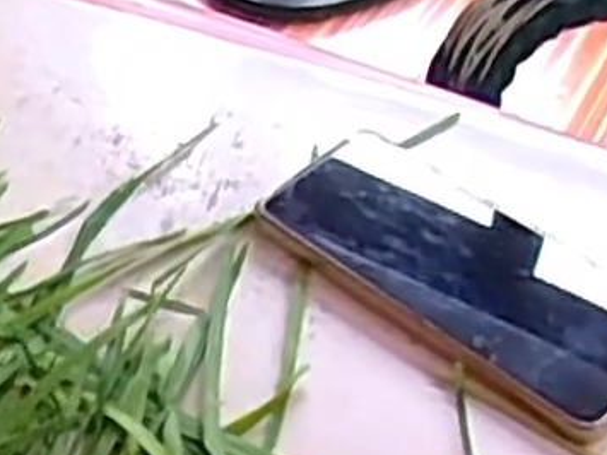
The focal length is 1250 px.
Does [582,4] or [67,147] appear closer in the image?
[67,147]

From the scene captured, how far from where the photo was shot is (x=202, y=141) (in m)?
0.579

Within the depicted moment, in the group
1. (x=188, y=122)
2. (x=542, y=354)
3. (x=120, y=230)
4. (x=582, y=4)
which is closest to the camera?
(x=542, y=354)

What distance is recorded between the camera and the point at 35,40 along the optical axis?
0.631 m

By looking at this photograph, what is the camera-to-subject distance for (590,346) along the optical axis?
19.36 inches

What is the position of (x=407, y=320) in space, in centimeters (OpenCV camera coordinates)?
(4.1, 3.7, 49.9)

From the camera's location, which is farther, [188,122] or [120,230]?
[188,122]

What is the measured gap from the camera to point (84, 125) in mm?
587

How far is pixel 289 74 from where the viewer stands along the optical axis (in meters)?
0.621

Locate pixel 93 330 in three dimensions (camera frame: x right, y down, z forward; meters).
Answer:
(-0.083, 0.041, 0.491)

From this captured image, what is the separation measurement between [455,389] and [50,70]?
268 mm

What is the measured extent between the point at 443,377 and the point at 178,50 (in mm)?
239

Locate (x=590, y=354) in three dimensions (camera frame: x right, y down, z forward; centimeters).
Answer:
(10.9, 4.8, 48.9)

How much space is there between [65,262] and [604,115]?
5.146ft

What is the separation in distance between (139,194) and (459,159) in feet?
0.481

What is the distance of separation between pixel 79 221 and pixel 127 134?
0.212 feet

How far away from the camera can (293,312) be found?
507 millimetres

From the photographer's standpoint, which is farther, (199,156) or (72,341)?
(199,156)

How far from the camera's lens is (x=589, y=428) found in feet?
1.525

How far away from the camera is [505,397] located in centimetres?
47.6

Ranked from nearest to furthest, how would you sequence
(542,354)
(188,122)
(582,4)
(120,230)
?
(542,354) < (120,230) < (188,122) < (582,4)

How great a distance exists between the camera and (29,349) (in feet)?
1.562

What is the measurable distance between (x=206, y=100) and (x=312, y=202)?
0.099m
